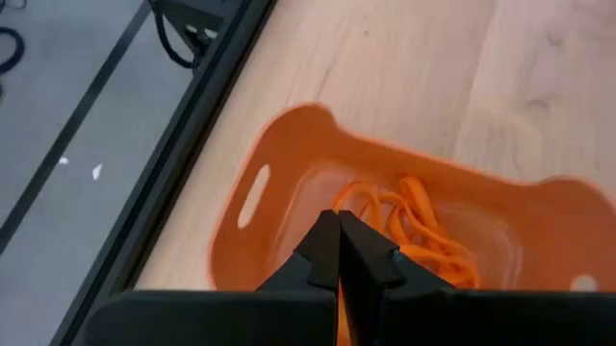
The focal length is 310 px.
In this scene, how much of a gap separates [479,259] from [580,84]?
0.431ft

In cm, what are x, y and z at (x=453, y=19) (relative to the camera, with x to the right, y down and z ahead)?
(10.2, -11.1, 22.0)

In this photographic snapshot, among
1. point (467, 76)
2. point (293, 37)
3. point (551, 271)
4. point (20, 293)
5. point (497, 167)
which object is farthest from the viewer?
point (20, 293)

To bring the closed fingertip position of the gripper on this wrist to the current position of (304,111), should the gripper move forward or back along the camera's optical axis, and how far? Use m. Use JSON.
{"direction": "forward", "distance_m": 0.039}

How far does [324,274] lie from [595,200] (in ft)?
0.405

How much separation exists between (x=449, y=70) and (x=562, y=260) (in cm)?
13.1

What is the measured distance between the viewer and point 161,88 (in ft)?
4.090

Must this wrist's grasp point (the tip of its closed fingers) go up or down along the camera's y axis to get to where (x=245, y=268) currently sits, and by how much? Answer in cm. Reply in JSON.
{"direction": "down", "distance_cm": 2.8}

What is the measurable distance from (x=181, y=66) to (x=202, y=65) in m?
1.181

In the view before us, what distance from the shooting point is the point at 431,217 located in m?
0.166

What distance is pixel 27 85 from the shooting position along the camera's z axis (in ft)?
4.494

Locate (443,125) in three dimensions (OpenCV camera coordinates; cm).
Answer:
(8.4, -3.2, 19.8)

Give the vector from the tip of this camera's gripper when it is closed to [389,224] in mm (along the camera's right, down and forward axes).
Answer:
(33, 8, 62)

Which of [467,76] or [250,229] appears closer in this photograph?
[250,229]

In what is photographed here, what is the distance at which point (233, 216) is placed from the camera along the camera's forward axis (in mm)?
144

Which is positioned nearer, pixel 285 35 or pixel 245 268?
pixel 245 268

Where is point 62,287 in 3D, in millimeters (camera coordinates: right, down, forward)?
(-865, 391, 1073)

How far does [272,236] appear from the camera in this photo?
18.0 centimetres

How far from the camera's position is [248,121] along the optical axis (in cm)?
21.8

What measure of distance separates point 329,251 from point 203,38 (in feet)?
2.573

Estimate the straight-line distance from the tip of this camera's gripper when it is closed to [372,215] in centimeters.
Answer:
7.0

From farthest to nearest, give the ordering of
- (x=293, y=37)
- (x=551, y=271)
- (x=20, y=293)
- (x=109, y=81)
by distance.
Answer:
(x=109, y=81)
(x=20, y=293)
(x=293, y=37)
(x=551, y=271)

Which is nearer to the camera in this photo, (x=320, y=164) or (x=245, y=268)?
(x=245, y=268)

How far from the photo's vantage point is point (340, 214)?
4.06 inches

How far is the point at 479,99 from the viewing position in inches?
7.85

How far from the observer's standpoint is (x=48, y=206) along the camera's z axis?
117.6 cm
